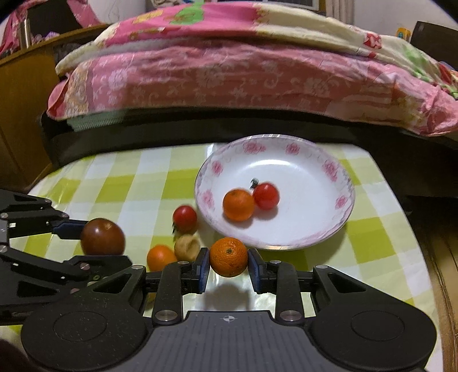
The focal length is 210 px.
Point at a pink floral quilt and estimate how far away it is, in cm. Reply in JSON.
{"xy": [217, 74], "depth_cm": 27.7}
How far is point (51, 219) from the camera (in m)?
0.13
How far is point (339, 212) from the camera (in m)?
0.21
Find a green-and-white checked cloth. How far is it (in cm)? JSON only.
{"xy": [114, 189], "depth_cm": 29.3}
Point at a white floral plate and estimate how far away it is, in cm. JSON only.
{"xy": [338, 200], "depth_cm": 22.4}
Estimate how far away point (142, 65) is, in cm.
27.9
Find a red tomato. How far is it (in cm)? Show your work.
Pixel: (266, 196)
Edges: (262, 183), (271, 209)
Apparent size = √((271 − 262)² + (209 − 183)²) = 28 px
True size ≈ 3.1 cm
Distance from the camera = focal length × true size / apparent size = 210 × 3.1 / 28 = 23.2 cm
